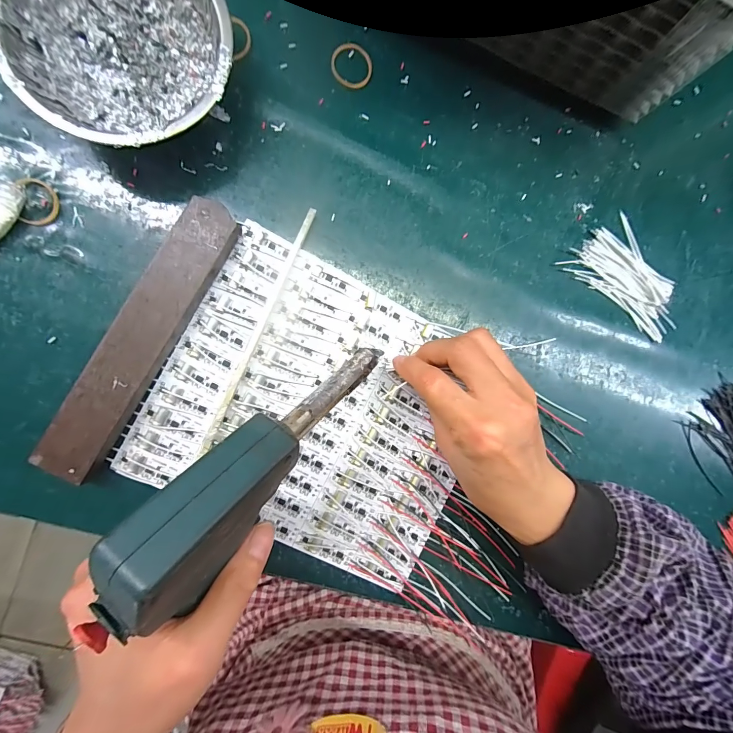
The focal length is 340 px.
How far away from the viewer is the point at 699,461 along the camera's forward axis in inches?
11.91

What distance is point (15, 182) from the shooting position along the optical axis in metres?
0.22

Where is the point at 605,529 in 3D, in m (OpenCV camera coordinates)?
(0.150, 0.103, 0.216)

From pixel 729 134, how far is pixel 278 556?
0.52 m

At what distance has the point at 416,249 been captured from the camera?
26.4 centimetres

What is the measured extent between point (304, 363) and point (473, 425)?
5.03 inches

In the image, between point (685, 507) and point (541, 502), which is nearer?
point (541, 502)

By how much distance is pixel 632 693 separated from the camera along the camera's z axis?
0.24 m

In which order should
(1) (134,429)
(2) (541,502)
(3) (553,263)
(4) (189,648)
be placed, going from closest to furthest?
(4) (189,648) → (2) (541,502) → (1) (134,429) → (3) (553,263)

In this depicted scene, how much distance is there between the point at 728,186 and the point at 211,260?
17.21 inches

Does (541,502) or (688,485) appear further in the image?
(688,485)

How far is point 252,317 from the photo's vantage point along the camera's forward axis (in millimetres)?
247

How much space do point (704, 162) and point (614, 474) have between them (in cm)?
28.3

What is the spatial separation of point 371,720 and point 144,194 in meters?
0.36

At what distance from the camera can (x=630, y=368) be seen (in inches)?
11.48

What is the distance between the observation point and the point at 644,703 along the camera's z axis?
0.766 ft

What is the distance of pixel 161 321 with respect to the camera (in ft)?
0.73

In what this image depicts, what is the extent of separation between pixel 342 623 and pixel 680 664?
0.24m

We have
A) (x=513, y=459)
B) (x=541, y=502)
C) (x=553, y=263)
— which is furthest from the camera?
(x=553, y=263)

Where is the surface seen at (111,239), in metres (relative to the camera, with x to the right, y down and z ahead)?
(-0.173, -0.086, 0.233)

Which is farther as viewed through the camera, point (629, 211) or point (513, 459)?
point (629, 211)

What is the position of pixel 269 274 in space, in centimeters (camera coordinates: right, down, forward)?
(-7.0, -6.7, 24.8)

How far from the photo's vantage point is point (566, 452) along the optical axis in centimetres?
28.5
